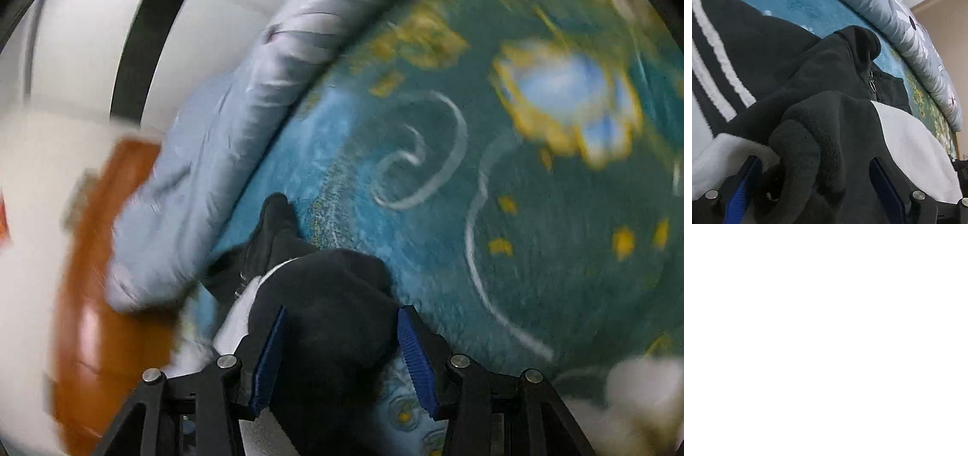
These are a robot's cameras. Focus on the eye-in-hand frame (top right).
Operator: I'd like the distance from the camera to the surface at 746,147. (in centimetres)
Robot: The camera is 10.1 cm from the surface at 746,147.
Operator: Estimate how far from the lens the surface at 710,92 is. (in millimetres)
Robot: I'd estimate 93 mm.
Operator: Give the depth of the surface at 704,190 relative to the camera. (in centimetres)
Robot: About 7.2 cm from the camera.
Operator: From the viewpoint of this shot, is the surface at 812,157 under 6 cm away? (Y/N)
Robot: N
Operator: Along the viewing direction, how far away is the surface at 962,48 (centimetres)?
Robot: 200.5 cm, roughly.
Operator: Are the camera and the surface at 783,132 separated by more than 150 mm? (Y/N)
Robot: N
